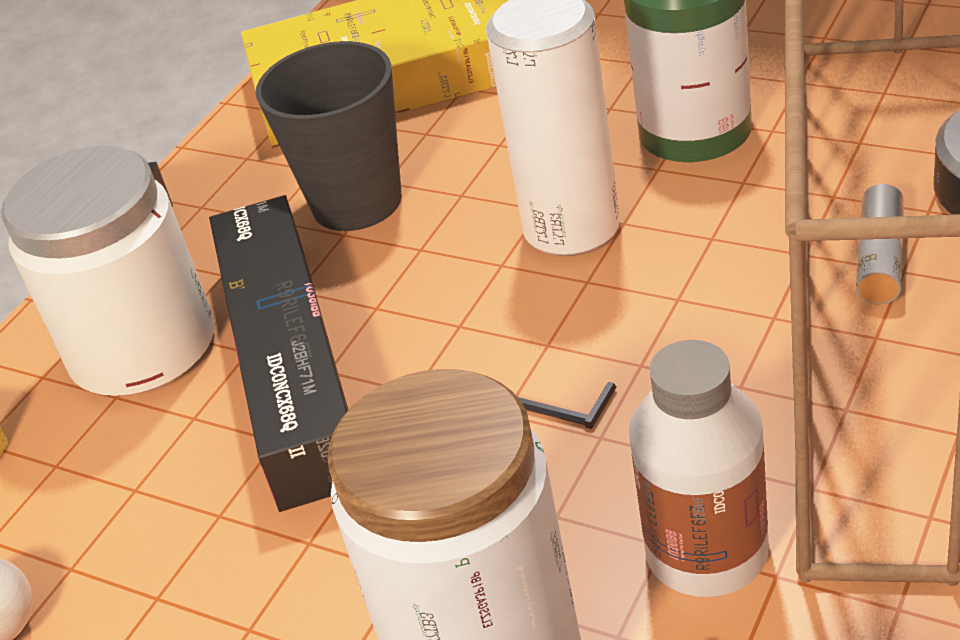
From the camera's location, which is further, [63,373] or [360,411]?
[63,373]

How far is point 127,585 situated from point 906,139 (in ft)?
1.558

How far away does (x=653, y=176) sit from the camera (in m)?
0.823

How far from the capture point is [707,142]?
81.8 cm

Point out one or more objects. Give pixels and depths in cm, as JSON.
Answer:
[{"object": "jar", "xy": [450, 512], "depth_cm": 46.6}, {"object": "battery", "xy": [880, 253], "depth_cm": 71.2}]

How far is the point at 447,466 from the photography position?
47.9 cm

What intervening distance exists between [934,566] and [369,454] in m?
0.246

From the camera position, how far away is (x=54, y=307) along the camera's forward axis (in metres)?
0.715

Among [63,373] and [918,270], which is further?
[63,373]

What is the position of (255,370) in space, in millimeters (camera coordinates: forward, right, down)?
(696, -106, 24)

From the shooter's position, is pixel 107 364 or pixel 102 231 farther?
pixel 107 364

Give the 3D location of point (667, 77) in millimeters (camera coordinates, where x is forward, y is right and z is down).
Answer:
(793, 101, -131)

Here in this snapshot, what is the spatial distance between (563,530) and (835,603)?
12.0 centimetres

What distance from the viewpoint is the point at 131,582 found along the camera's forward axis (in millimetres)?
661

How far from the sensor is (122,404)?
2.468ft

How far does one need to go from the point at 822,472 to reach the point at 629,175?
9.65 inches

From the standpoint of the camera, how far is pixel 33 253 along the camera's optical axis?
0.697m

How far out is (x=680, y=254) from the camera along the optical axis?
76.9cm
